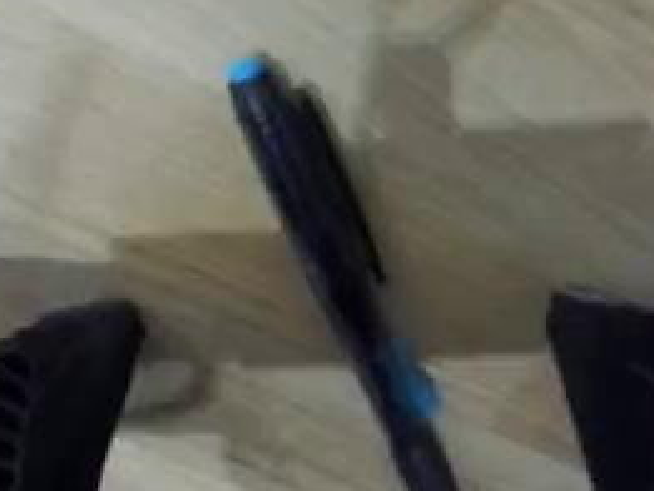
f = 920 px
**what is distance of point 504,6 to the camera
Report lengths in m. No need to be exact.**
0.18 m.

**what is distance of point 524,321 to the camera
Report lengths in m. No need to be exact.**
0.21 m.

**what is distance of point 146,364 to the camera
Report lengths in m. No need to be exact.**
0.21 m.

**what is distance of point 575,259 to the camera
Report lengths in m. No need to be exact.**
0.20 m.

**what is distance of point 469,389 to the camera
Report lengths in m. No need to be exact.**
0.22 m.

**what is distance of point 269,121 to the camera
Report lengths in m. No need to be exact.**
0.18 m.

